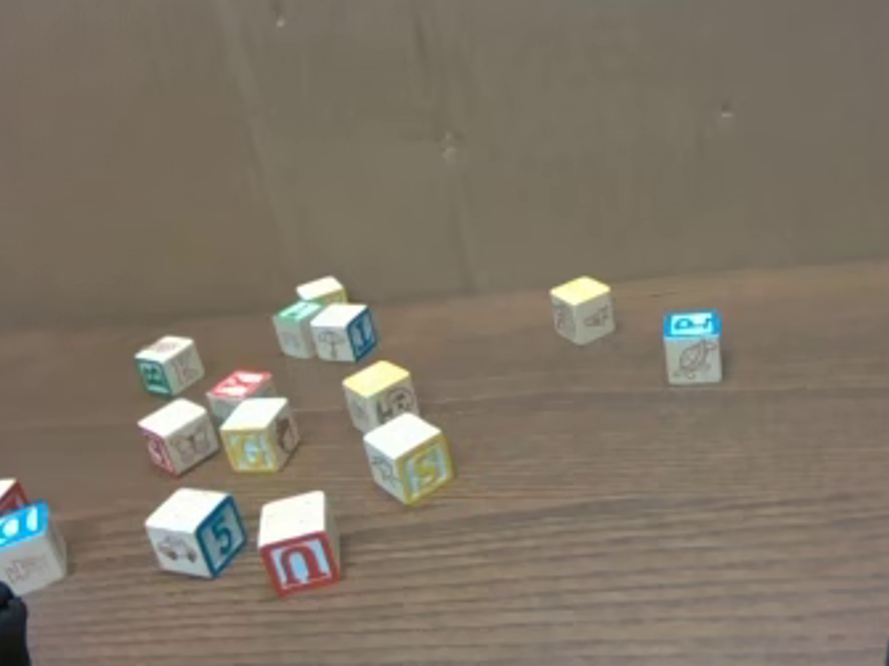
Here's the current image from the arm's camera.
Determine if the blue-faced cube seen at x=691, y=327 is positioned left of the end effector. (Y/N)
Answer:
N.
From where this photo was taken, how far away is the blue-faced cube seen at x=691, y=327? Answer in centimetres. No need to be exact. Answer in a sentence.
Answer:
I'd say 48 cm.
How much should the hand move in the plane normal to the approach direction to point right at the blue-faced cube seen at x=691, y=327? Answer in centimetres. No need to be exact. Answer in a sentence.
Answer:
Move 11 cm to the right and 13 cm down.
